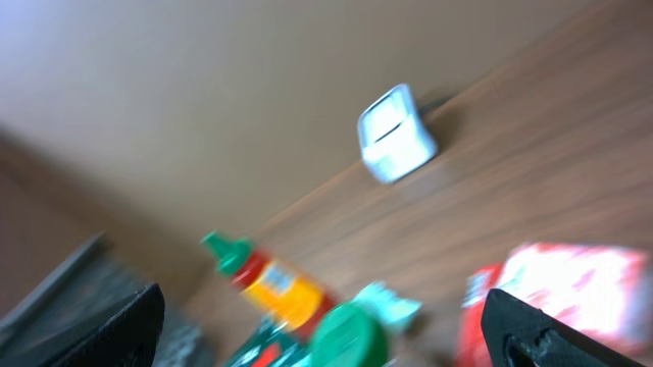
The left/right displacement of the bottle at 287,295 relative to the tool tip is 4.0 centimeters left.
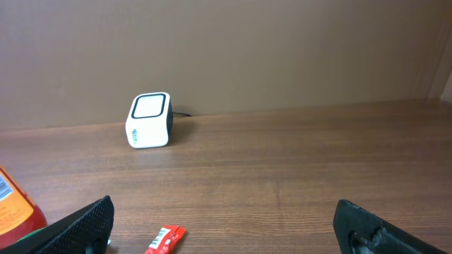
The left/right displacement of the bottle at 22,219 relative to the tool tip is 24.1 centimeters left.
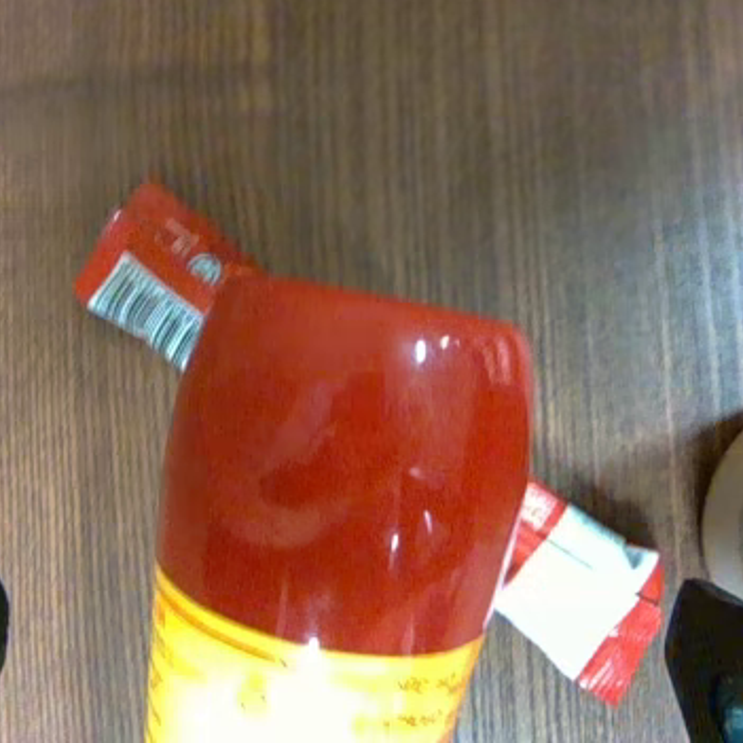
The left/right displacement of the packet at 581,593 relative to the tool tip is 5.1 centimeters right.
